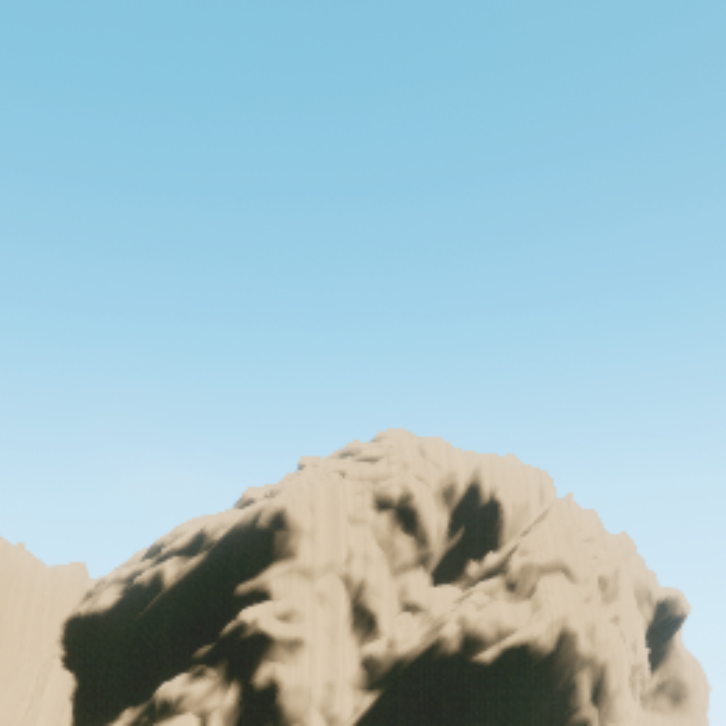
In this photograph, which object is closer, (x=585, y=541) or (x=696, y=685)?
(x=585, y=541)

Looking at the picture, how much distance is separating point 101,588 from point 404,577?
1826cm

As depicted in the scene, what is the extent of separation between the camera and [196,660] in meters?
49.1

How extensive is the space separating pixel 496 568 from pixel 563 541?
4.34 meters

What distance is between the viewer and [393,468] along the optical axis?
55.7 metres

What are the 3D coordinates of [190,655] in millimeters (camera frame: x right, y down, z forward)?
(-8904, 14918, 49447)

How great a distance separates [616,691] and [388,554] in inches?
646

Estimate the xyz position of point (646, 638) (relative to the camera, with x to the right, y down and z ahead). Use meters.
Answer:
(20.24, 19.26, 67.05)

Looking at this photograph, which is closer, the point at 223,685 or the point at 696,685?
the point at 223,685

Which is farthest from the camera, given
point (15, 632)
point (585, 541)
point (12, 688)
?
point (585, 541)

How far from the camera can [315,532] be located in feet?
170

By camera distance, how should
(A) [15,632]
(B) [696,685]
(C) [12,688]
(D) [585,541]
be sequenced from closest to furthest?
1. (C) [12,688]
2. (A) [15,632]
3. (D) [585,541]
4. (B) [696,685]

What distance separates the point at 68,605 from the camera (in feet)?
183

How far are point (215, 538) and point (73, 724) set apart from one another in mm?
11295

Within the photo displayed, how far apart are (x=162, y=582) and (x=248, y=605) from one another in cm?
593

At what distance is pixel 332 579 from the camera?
51261 millimetres

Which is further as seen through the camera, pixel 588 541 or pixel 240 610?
pixel 588 541

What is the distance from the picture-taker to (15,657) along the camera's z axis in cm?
5048

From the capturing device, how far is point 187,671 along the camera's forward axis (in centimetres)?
4872

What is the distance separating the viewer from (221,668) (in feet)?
157

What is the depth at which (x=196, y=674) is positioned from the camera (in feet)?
157

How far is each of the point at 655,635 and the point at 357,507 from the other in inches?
1084

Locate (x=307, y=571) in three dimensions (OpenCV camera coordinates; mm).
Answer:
(-2963, 11113, 50808)
